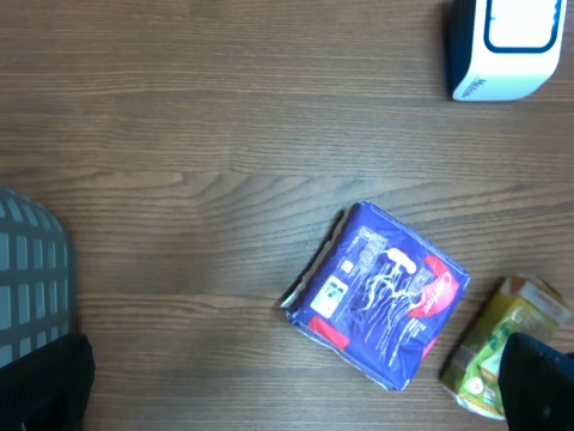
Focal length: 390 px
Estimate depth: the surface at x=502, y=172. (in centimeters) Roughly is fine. About 42 centimetres
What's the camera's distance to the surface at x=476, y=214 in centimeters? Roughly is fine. About 41 centimetres
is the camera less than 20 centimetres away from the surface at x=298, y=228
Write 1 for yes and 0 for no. 0
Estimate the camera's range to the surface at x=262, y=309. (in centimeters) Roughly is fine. About 39 centimetres
